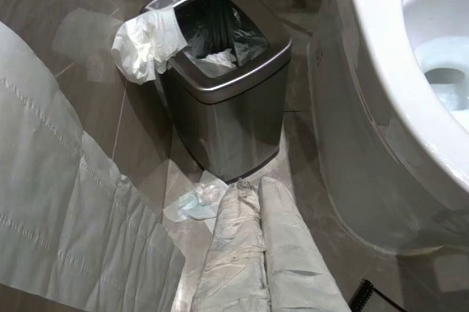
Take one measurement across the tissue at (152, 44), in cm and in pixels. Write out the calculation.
True size ≈ 10.8 cm
Edge pixels: (114, 60), (181, 33)
Apparent size = √((181 − 114)² + (60 − 33)²) = 72 px
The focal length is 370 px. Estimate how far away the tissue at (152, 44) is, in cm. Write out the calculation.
Distance from the camera = focal length × true size ÷ apparent size = 370 × 10.8 ÷ 72 = 55.5 cm
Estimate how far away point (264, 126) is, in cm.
68.5
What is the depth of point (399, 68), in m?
0.371
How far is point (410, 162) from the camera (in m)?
0.373
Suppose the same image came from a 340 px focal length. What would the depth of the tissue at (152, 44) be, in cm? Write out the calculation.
Distance from the camera = focal length × true size ÷ apparent size = 340 × 10.8 ÷ 72 = 51.0 cm
